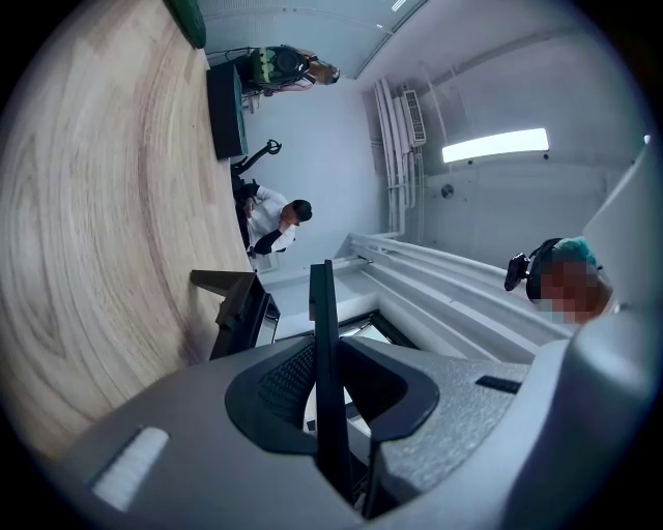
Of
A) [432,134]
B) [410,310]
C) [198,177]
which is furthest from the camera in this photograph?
[432,134]

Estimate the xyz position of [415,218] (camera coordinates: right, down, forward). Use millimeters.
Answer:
(1465, -747, 2442)

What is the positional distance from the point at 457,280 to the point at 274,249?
151.7 centimetres

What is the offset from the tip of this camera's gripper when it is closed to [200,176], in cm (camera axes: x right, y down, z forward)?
(-24.4, -21.0, 10.5)

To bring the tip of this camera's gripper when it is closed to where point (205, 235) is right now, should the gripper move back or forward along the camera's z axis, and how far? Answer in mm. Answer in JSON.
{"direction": "forward", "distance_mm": 114}

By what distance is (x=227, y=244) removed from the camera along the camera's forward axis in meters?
0.328

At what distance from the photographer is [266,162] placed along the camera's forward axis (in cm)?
196.0

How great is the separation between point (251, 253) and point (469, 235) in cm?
269.2

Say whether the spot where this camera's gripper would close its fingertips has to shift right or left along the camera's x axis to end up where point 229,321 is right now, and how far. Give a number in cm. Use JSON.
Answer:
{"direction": "left", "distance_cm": 10.8}

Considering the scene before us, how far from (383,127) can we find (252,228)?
2.628 m

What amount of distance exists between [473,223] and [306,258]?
2576 millimetres

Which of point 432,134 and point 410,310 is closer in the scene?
point 410,310

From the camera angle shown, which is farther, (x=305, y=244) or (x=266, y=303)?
(x=305, y=244)

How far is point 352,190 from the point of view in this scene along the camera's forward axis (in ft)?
8.190

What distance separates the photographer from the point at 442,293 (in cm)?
110.8

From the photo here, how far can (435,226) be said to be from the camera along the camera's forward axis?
230.3cm

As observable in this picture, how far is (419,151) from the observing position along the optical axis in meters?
2.050

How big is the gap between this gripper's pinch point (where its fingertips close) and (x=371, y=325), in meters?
1.780

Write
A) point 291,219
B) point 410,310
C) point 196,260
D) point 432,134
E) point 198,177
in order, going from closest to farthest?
point 196,260 < point 198,177 < point 291,219 < point 410,310 < point 432,134

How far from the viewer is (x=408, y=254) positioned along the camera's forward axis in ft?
4.696

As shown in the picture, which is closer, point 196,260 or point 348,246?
point 196,260

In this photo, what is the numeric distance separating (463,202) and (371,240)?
1.496 metres

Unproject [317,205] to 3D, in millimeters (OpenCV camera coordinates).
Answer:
(-202, -898, 2378)

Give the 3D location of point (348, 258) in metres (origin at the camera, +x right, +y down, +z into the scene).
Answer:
(0.279, -0.063, 2.381)

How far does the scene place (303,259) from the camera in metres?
2.528

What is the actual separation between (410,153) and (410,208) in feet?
3.016

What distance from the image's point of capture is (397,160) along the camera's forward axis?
2117 mm
